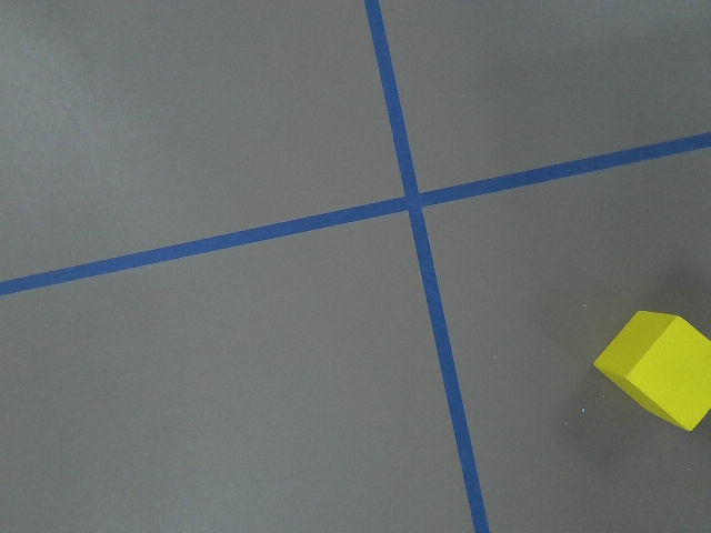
If I'm looking through this camera, how far away is point <237, 209>? Roughly is fine. 367 mm
Please tell me the depth of point <640, 103> as seen from the camera. Roughly is fine. 355 mm
How far back from the lens is point <670, 464>? Roughly is fine. 349 mm
Please verify whether the lens is less than 190 mm from point <493, 350>. Write 1 for yes and 0 for no. 0
Could you estimate how far point <303, 208> is from the camera? Roughly is fine. 365 mm
How far into the scene is point <99, 402>, counting from the camera? Roughly is fine. 370 mm
How far does point <99, 402> sit from point <237, 209>? Roughly is fine. 171 mm
